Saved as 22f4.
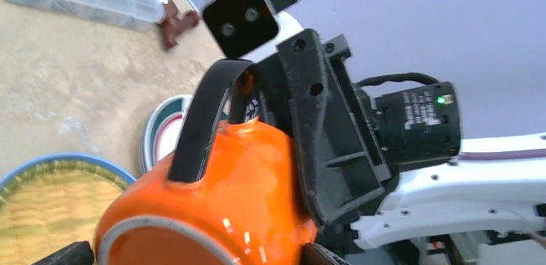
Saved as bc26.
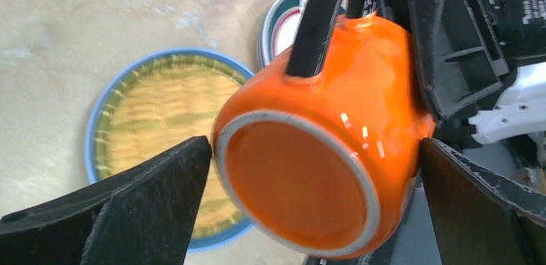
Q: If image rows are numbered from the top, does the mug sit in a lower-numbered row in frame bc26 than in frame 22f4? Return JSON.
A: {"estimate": "yes"}
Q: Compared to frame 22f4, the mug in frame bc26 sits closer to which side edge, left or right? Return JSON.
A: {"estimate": "right"}
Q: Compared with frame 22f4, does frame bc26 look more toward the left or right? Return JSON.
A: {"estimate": "left"}
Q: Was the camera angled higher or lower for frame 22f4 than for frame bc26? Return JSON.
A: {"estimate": "higher"}
